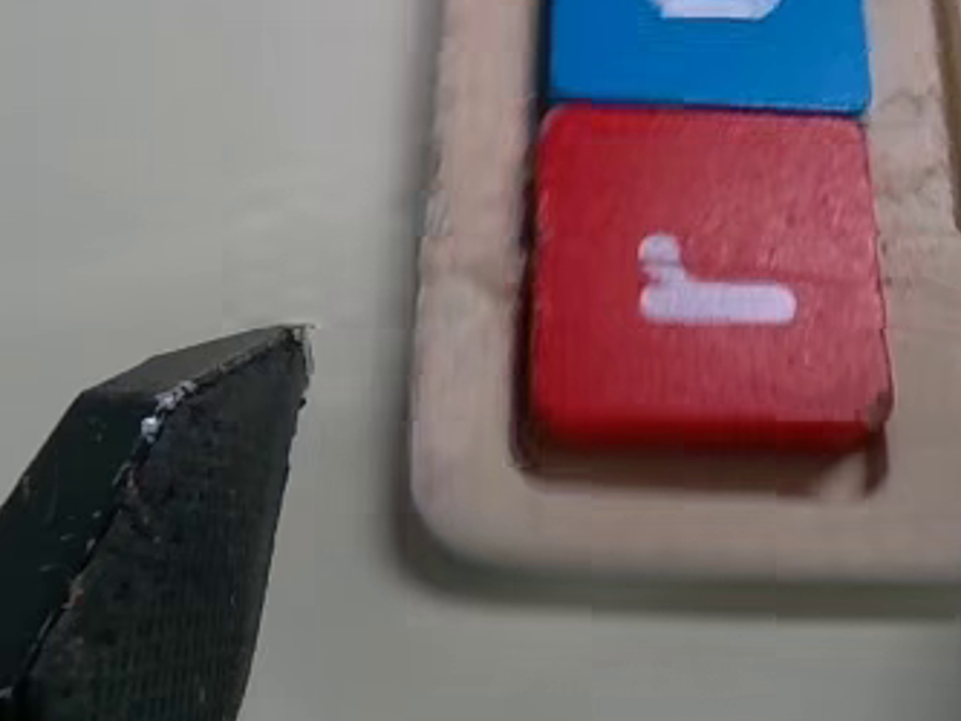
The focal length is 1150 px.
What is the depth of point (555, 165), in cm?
9.9
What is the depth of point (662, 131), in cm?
10.1
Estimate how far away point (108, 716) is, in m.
0.065
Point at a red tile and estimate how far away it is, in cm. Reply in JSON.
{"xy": [711, 312], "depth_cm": 9.4}
